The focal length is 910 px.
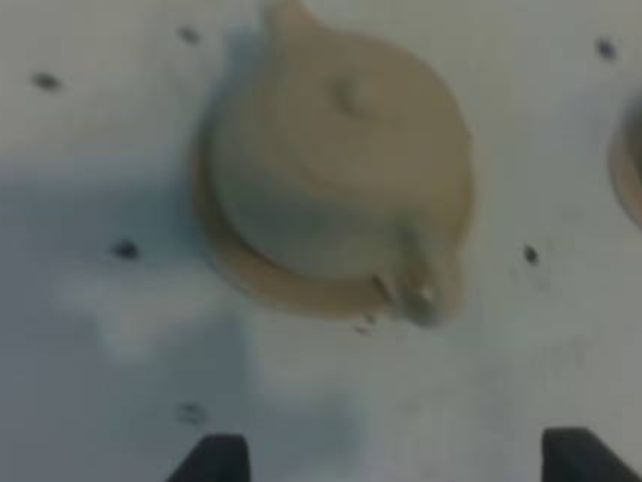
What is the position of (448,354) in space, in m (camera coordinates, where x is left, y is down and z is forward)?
(-0.046, 0.041, 0.327)

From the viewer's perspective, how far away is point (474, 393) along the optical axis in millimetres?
323

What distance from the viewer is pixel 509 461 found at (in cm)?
31.6

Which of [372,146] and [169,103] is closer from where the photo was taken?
[372,146]

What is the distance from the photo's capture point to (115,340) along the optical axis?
0.31 metres

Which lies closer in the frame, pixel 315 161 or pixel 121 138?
pixel 315 161

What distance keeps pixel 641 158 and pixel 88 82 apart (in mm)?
222

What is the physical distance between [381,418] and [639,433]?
9.5cm

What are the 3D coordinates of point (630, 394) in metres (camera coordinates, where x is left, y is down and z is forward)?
(-0.113, 0.056, 0.331)

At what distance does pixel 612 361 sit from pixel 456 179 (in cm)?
10.2

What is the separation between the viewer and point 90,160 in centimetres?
33.8

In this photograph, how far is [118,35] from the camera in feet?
1.18

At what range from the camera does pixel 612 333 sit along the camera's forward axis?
0.34 meters

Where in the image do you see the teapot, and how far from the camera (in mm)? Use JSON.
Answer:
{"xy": [336, 154], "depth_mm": 277}

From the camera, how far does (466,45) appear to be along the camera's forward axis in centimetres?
38.1

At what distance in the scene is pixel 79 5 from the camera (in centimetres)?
36.3

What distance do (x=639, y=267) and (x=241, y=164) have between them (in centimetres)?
16.4
